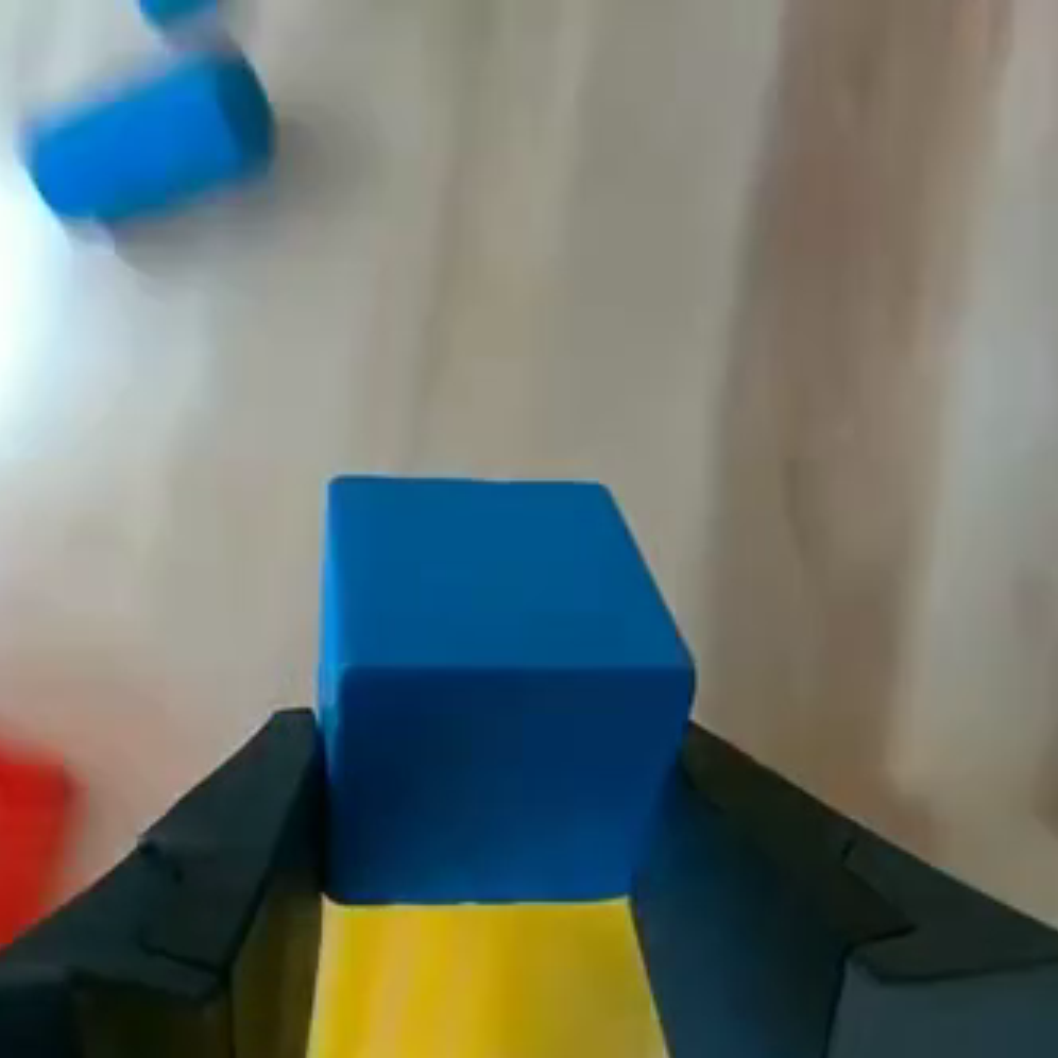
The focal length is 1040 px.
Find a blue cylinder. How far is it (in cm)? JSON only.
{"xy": [173, 138], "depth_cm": 26.5}
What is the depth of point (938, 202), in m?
0.208
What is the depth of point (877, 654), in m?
0.198
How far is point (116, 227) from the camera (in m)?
0.302
